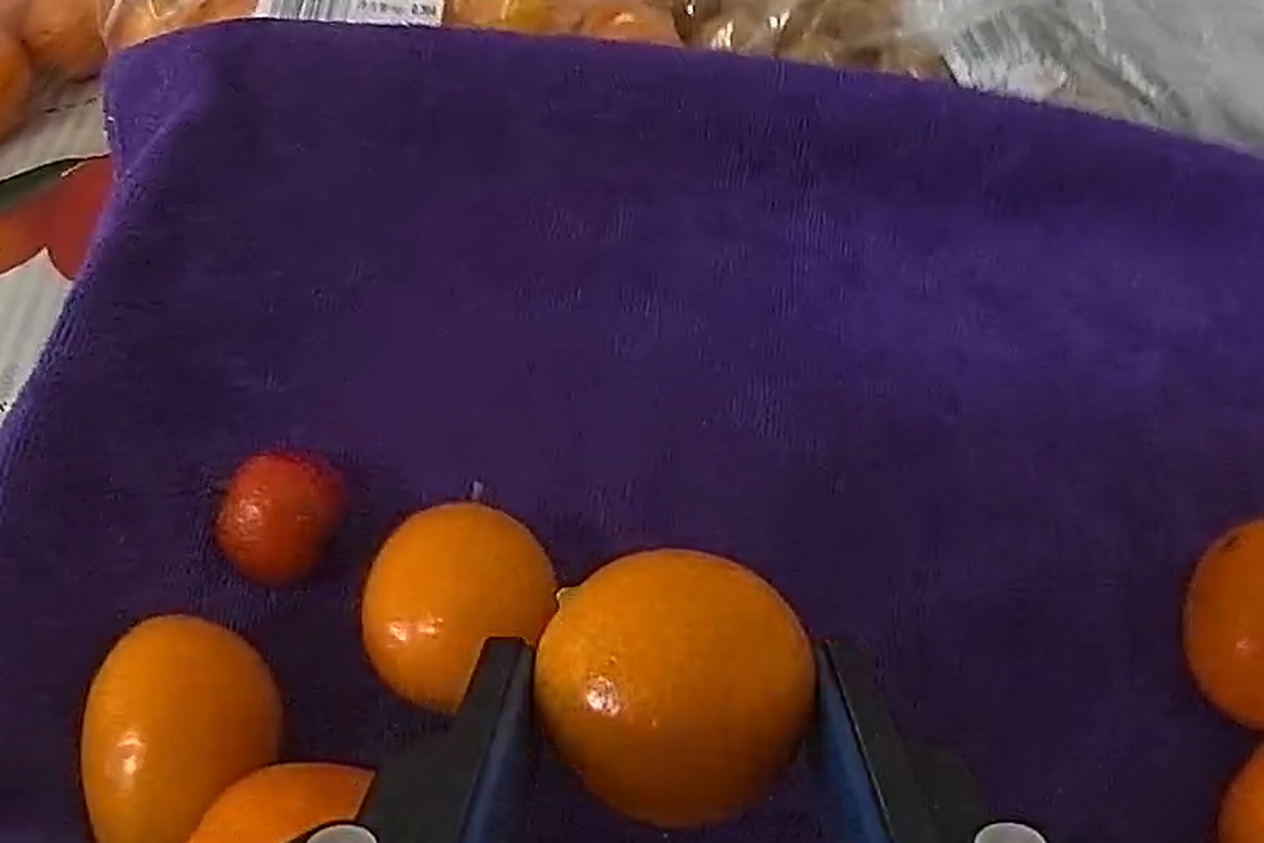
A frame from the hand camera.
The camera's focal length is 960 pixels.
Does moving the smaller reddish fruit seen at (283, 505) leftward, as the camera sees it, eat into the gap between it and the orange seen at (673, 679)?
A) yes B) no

B) no

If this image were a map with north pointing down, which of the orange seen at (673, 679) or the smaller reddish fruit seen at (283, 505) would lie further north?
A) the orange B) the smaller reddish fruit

A) the orange

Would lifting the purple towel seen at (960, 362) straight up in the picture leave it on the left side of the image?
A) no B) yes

A) no

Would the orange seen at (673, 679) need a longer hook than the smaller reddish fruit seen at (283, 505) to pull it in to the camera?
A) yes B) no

B) no

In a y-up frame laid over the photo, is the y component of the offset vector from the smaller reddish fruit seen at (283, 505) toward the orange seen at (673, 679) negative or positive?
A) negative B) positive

A) negative

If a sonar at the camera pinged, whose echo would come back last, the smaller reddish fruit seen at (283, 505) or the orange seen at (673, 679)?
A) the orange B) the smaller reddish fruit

B) the smaller reddish fruit

